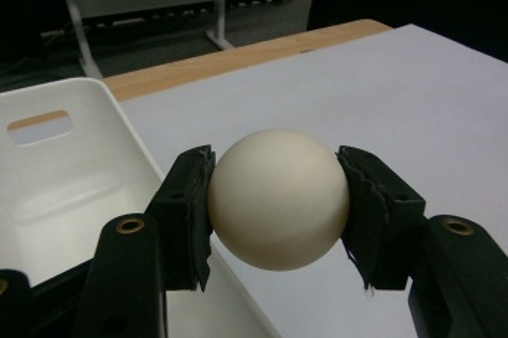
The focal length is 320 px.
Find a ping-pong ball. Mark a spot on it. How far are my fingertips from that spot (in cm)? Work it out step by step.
Where the fingertips would meet: pixel (272, 183), depth: about 11.4 cm
Ping-pong ball: pixel (278, 187), depth: about 7.9 cm
Ahead = object depth - fingertip depth = 7.9 - 11.4 = -3.5 cm
Right of the fingertips: about -0.1 cm
Down from the fingertips: about -0.1 cm
Distance = sqrt(ahead^2 + right^2 + down^2) = sqrt((-3.5)^2 + (-0.1)^2 + (-0.1)^2) = 3.5 cm
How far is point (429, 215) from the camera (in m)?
0.285
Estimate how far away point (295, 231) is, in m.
0.080
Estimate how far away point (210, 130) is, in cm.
34.9
